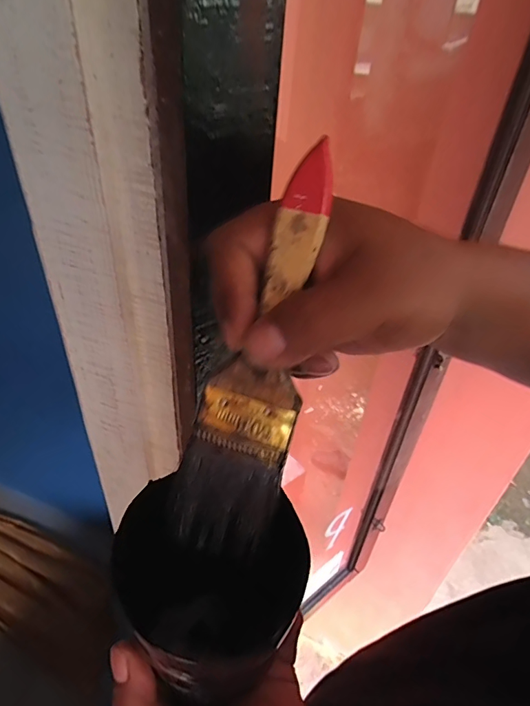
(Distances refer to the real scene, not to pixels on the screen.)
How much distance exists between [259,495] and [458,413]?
66.9 centimetres

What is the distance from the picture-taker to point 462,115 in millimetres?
673

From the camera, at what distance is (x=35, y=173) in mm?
278

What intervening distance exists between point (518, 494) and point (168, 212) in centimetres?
204.4

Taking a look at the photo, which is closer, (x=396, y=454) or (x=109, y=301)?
(x=109, y=301)

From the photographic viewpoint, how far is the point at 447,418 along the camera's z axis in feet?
2.57

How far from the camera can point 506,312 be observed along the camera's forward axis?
0.23 metres

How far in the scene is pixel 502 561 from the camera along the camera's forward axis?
160.0 centimetres

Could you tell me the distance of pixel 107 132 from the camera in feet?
0.82

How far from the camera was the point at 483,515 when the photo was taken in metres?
0.83

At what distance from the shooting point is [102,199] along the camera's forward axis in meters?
0.27

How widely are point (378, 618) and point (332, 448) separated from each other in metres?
1.01

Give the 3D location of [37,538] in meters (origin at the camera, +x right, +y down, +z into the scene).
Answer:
(-0.803, 0.655, 1.544)

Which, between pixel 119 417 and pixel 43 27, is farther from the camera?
pixel 119 417

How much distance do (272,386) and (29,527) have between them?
1.76 meters

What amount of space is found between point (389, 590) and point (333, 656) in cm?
46.4

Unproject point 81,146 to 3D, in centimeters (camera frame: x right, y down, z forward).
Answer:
(-10.6, -11.9, 25.3)

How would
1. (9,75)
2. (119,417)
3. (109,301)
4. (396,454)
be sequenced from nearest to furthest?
1. (9,75)
2. (109,301)
3. (119,417)
4. (396,454)

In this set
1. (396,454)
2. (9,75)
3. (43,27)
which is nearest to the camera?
(43,27)

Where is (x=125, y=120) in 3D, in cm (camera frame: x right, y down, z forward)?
(-7.8, -13.0, 24.3)

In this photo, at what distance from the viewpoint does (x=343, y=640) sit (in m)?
1.26

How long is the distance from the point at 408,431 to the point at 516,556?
4.256ft
